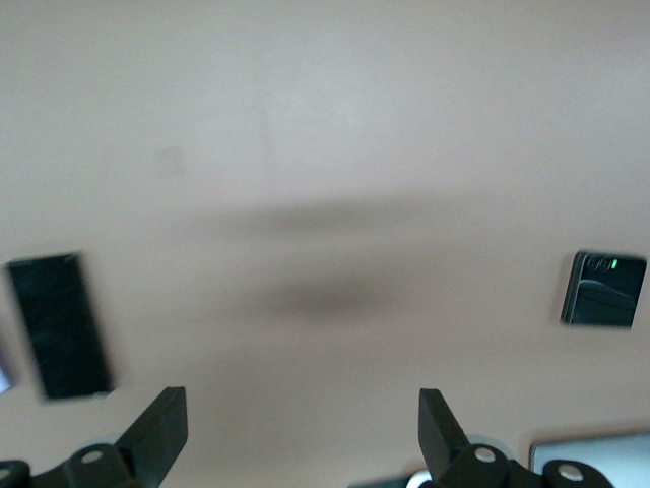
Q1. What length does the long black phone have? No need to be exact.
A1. 16 centimetres

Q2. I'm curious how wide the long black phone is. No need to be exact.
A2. 7 centimetres

